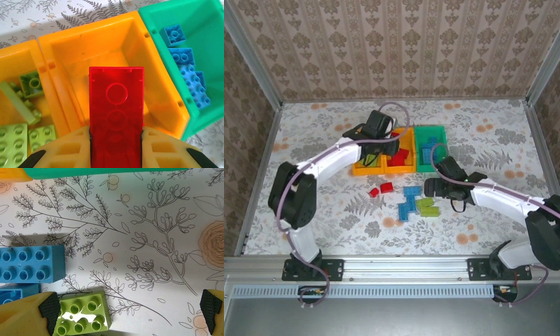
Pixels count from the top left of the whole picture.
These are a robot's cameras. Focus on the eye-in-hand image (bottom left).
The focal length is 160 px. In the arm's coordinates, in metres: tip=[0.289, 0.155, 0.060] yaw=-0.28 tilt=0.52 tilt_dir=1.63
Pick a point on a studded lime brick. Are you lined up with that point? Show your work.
Studded lime brick: at (81, 315)
Where the gripper would land: (140, 280)
Gap right in the image ≈ -0.050 m
Gap up in the image ≈ -0.029 m
Image right, in the arm's axes = (cos(yaw), sin(yaw)) = (cos(-0.28), sin(-0.28)) = (0.961, -0.276)
Image up, in the arm's axes = (-sin(yaw), cos(yaw)) = (0.276, 0.961)
Move = gap right * image right + gap up * image up = -0.050 * (0.961, -0.276) + (-0.029) * (0.276, 0.961) = (-0.056, -0.014) m
Goal = tip + move = (0.289, 0.155) + (-0.056, -0.014) = (0.233, 0.141) m
Distance to move = sqrt((-0.056)^2 + (-0.014)^2) = 0.058 m
Lined up (within 0.02 m)? 0.058 >= 0.02, so no
